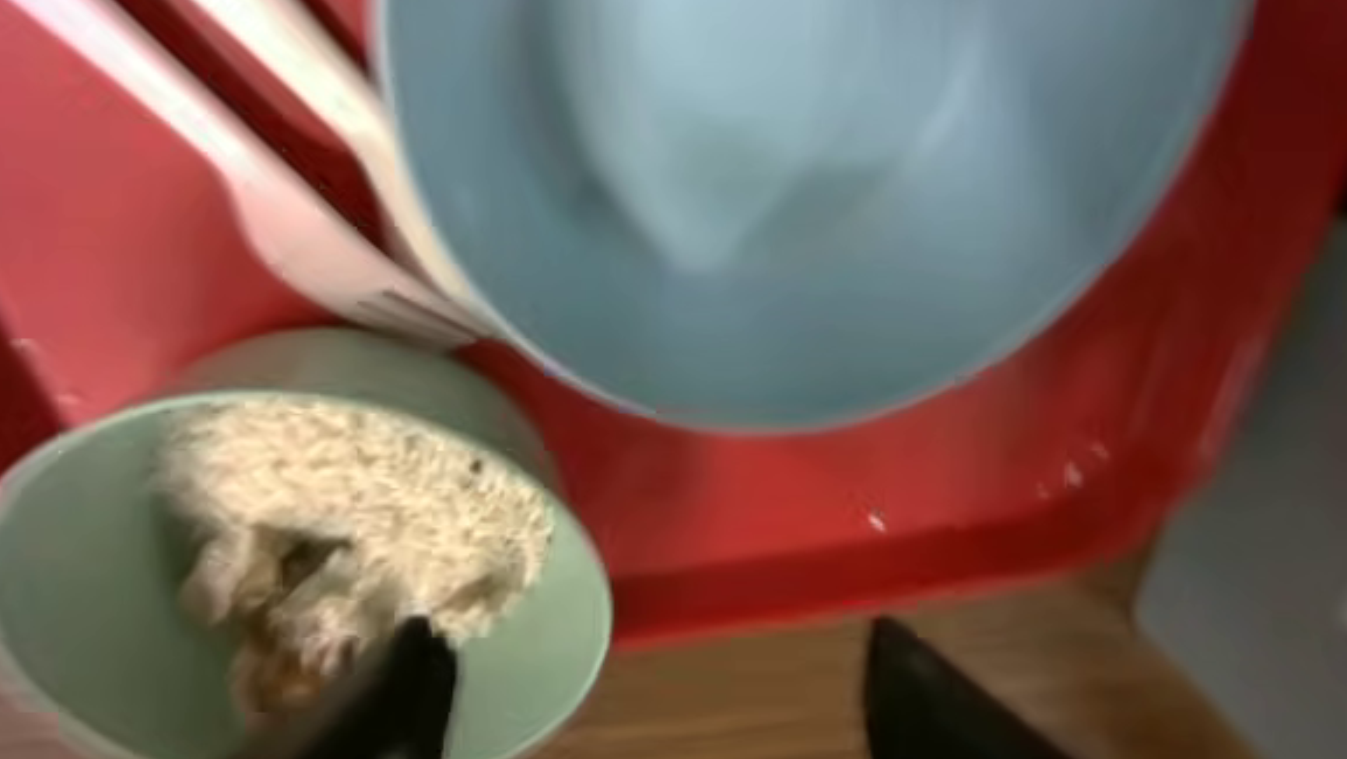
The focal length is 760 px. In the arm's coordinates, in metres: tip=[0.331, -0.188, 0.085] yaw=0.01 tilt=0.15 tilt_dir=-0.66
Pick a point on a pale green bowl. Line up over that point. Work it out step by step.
Pale green bowl: pixel (99, 652)
Where the gripper would land: (607, 326)
Error right in the picture: about -0.105 m
Error up in the picture: about -0.046 m
Picture right, in the arm's axes = (cos(yaw), sin(yaw)) = (cos(0.01), sin(0.01)) = (1.000, 0.010)
Picture up, in the arm's axes = (-sin(yaw), cos(yaw)) = (-0.010, 1.000)
Move = error right * picture right + error up * picture up = -0.105 * (1.000, 0.010) + (-0.046) * (-0.010, 1.000) = (-0.105, -0.047) m
Goal = tip + move = (0.331, -0.188) + (-0.105, -0.047) = (0.226, -0.235) m
Distance to move = sqrt((-0.105)^2 + (-0.047)^2) = 0.115 m
Lined up already (within 0.02 m)? 0.115 >= 0.02, so no
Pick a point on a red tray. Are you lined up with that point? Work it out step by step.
Red tray: pixel (1000, 486)
Where the gripper would land: (607, 326)
Error right in the picture: about 0.111 m
Error up in the picture: about -0.058 m
Picture right, in the arm's axes = (cos(yaw), sin(yaw)) = (cos(0.01), sin(0.01)) = (1.000, 0.010)
Picture up, in the arm's axes = (-sin(yaw), cos(yaw)) = (-0.010, 1.000)
Move = error right * picture right + error up * picture up = 0.111 * (1.000, 0.010) + (-0.058) * (-0.010, 1.000) = (0.112, -0.057) m
Goal = tip + move = (0.331, -0.188) + (0.112, -0.057) = (0.443, -0.245) m
Distance to move = sqrt(0.112^2 + (-0.057)^2) = 0.126 m
Lined up (within 0.02 m)? 0.126 >= 0.02, so no
